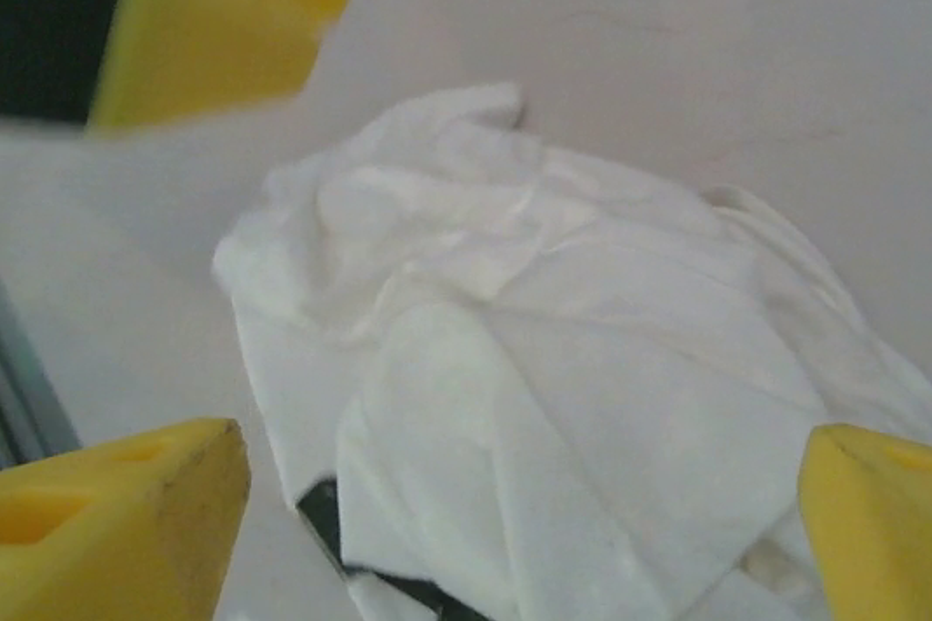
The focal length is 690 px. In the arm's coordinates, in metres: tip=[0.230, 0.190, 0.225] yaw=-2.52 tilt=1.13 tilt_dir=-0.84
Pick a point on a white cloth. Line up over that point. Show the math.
White cloth: at (561, 365)
Spot straight below the gripper: (627, 597)
Offset right in the image ≈ -0.014 m
Offset up in the image ≈ 0.069 m
Image right, in the arm's axes = (cos(yaw), sin(yaw)) = (cos(-2.52), sin(-2.52)) = (-0.813, -0.582)
Image up, in the arm's axes = (-sin(yaw), cos(yaw)) = (0.582, -0.813)
Move = offset right × image right + offset up × image up = -0.014 × (-0.813, -0.582) + 0.069 × (0.582, -0.813) = (0.052, -0.048) m
New position = tip + move = (0.230, 0.190) + (0.052, -0.048) = (0.282, 0.142) m
Length of the move = √(0.052² + (-0.048)²) = 0.071 m
Already lined up (within 0.02 m)? 0.071 ≥ 0.02, so no
